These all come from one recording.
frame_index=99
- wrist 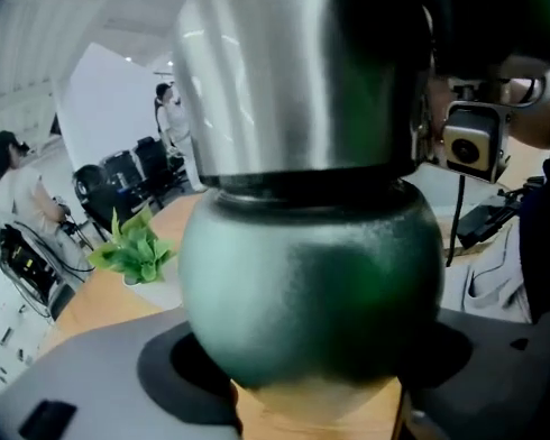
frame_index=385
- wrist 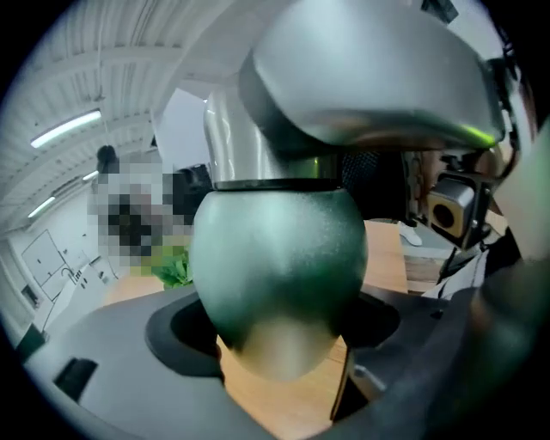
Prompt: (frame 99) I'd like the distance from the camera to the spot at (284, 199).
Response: 0.074 m

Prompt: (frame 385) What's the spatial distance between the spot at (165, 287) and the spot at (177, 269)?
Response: 0.051 m

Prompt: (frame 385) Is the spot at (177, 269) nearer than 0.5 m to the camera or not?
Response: Yes

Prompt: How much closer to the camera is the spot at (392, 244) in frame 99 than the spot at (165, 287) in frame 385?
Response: 0.156 m

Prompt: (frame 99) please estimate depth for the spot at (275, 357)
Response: 0.063 m

